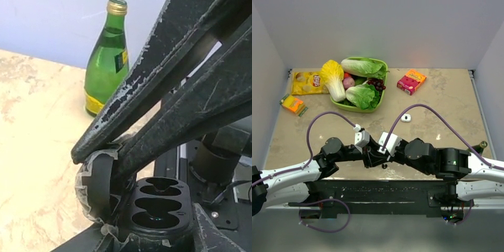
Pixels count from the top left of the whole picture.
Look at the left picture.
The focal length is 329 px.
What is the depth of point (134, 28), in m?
0.648
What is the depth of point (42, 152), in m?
0.462
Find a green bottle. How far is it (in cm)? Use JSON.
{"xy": [106, 56], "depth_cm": 48.4}
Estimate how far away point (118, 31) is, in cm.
47.4
